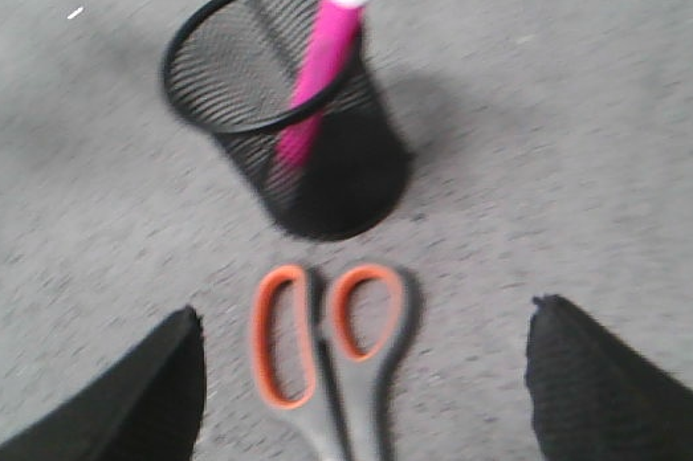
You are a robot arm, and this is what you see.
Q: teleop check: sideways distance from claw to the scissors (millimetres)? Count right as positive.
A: -13
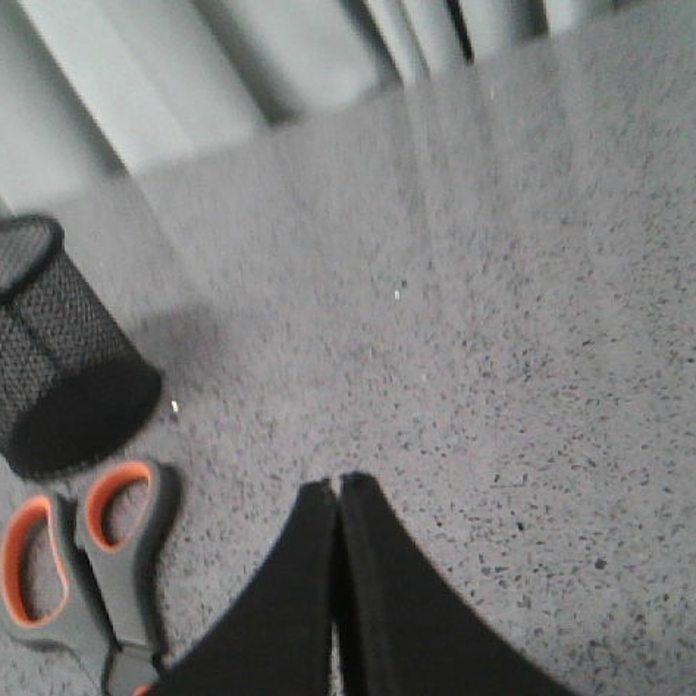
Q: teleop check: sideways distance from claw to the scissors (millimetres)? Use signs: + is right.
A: -84
